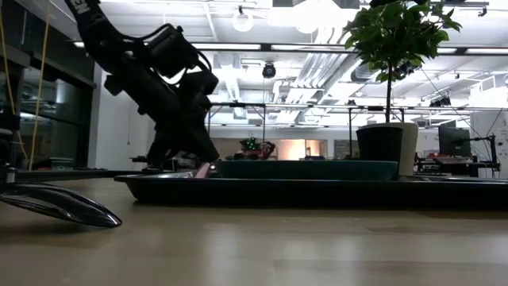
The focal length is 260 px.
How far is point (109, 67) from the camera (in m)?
0.430
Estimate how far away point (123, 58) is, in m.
0.431
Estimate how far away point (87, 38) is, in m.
0.412
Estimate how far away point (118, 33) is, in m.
0.428
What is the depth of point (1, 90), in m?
0.410
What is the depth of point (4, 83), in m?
0.414
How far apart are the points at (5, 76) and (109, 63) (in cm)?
16.3
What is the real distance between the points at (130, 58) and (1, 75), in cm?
19.0
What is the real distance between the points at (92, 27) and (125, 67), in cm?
7.4
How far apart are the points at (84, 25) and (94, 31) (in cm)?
2.4
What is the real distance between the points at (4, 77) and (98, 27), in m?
0.166
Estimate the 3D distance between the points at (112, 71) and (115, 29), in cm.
6.8
